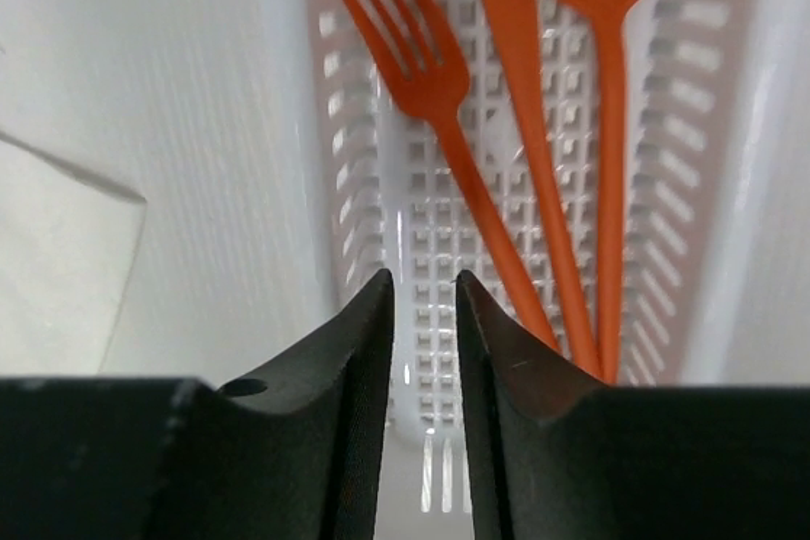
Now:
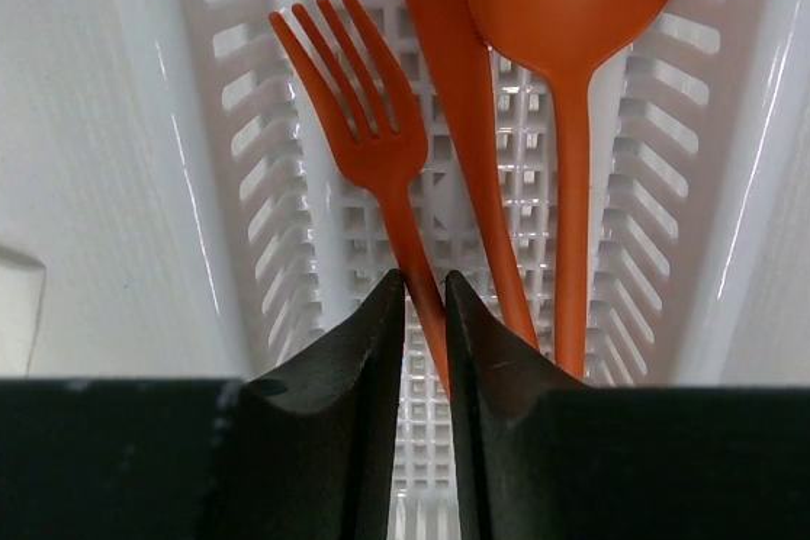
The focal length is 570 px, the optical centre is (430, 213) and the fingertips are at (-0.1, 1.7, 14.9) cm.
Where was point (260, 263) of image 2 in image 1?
[334, 191]
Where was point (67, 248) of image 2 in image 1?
[165, 184]
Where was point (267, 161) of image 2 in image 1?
[342, 97]
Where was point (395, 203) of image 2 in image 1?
[449, 138]
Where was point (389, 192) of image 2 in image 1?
[443, 127]
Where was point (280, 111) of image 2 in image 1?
[358, 53]
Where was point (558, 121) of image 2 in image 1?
[599, 58]
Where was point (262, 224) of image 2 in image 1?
[334, 154]
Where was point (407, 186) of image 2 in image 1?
[457, 121]
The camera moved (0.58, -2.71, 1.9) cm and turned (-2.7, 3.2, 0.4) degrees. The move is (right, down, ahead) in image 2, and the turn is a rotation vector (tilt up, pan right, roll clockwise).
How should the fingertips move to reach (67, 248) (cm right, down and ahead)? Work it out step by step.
Same point in image 1: (165, 184)
Lens distortion: small
Corrected for the turn = (165, 184) rotated by (2.7, -3.2, -0.4) degrees = (124, 158)
Disparity in y = 158 − 248 = -90 px
Pixels from centre = 158 − 213 = -55 px
Depth = (focal length × move down − pixels from centre × move ahead) / disparity = (570 × (-2.71) − (-55) × 1.9) / (-90) = (-1544.7 − (-104.5)) / (-90) = -1440.2 / (-90) = 16.0 cm
Right of the camera = (x − centre x) × depth / focal length = (67 − 430) × 16.0 / 570 = -10.2 cm
Down from the camera = (y − centre y) × depth / focal length = (248 − 213) × 16.0 / 570 = 1.0 cm
From the fingertips = (right, down, depth) − fingertips = (-10.2, 1.0, 16.0) − (-0.1, 1.7, 14.9) = (-10.1, -0.7, 1.1) cm
Between the fingers? no
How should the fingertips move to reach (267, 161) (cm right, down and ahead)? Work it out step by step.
Same point in image 1: (342, 97)
Lens distortion: small
Corrected for the turn = (342, 97) rotated by (2.7, -3.2, -0.4) degrees = (307, 68)
Disparity in y = 68 − 161 = -93 px
Pixels from centre = 68 − 213 = -145 px
Depth = (focal length × move down − pixels from centre × move ahead) / disparity = (570 × (-2.71) − (-145) × 1.9) / (-93) = (-1544.7 − (-275.5)) / (-93) = -1269.2 / (-93) = 13.6 cm
Right of the camera = (x − centre x) × depth / focal length = (267 − 430) × 13.6 / 570 = -3.9 cm
Down from the camera = (y − centre y) × depth / focal length = (161 − 213) × 13.6 / 570 = -1.2 cm
From the fingertips = (right, down, depth) − fingertips = (-3.9, -1.2, 13.6) − (-0.1, 1.7, 14.9) = (-3.8, -2.9, -1.3) cm
Between the fingers? no
